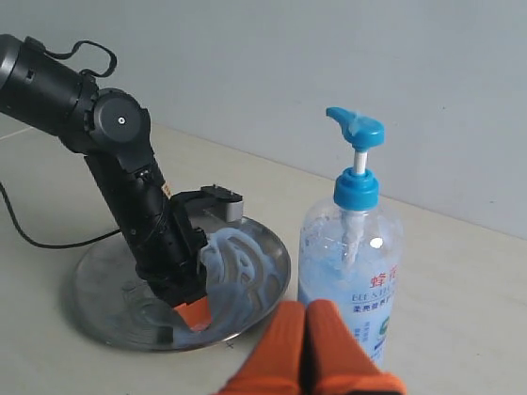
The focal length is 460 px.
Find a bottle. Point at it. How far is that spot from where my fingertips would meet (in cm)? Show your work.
Where the fingertips would meet: at (305, 337), depth ≈ 12.0 cm
Bottle: at (354, 273), depth ≈ 37.1 cm
Forward = object depth - fingertip depth = 37.1 - 12.0 = 25.1 cm
Right of the fingertips ≈ 4.2 cm
Down from the fingertips ≈ 1.9 cm
Total distance = sqrt(forward^2 + right^2 + down^2) = sqrt(25.1^2 + 4.2^2 + 1.9^2) = 25.5 cm
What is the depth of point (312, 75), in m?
0.741
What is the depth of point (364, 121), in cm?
34.4
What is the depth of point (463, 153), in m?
0.669
